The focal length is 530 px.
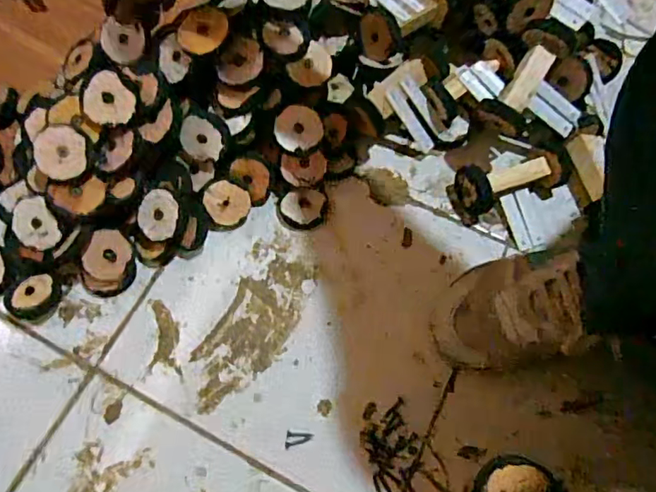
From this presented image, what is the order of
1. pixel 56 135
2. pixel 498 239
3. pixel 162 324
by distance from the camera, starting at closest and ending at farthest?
1. pixel 56 135
2. pixel 162 324
3. pixel 498 239

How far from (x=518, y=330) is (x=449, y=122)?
239 mm

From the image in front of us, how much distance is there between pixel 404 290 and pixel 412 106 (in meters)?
0.190

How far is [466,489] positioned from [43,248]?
1.418ft

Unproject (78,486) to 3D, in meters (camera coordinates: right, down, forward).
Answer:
(-0.217, 0.209, 0.450)

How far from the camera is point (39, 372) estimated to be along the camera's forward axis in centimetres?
48.3

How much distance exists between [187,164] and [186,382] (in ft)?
0.698

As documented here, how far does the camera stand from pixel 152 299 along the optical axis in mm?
512

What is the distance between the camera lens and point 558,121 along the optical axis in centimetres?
54.7

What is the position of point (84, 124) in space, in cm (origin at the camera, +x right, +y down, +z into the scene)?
(-21.9, -10.9, 46.5)

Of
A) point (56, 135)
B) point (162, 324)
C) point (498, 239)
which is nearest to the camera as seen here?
point (56, 135)

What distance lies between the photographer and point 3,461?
1.499 feet

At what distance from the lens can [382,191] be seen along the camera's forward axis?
0.570 m

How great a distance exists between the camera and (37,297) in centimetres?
48.7

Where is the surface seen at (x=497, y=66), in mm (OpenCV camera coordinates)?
(177, -188, 559)

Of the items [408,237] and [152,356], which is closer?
[152,356]

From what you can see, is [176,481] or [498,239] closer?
[176,481]

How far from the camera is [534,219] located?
22.62 inches

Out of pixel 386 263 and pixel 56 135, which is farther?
pixel 386 263

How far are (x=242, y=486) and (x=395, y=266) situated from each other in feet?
0.822

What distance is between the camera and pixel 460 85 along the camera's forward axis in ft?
1.819

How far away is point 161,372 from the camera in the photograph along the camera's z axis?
487 millimetres

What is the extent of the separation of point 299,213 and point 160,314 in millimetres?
170
